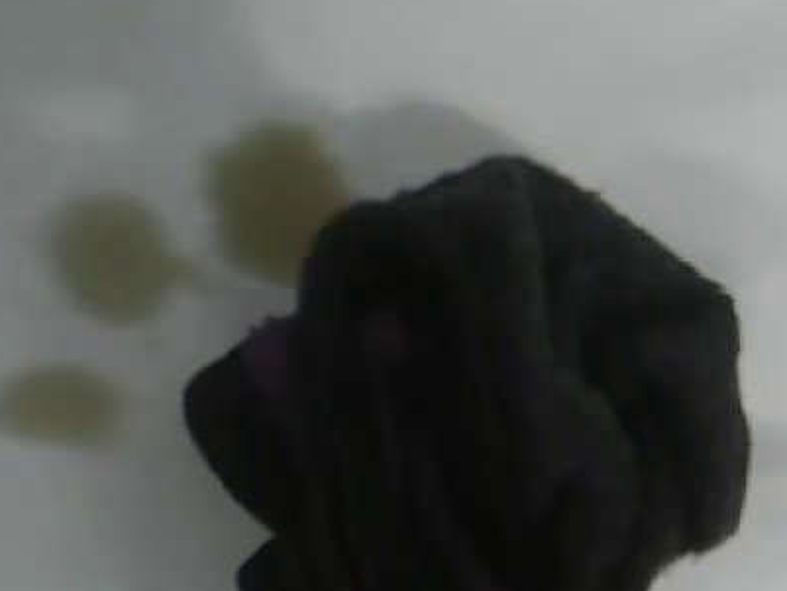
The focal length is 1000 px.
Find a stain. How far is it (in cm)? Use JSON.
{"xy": [275, 181], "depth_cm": 12.8}
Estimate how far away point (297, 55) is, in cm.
12.5
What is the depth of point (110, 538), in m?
0.139
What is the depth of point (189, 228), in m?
0.130
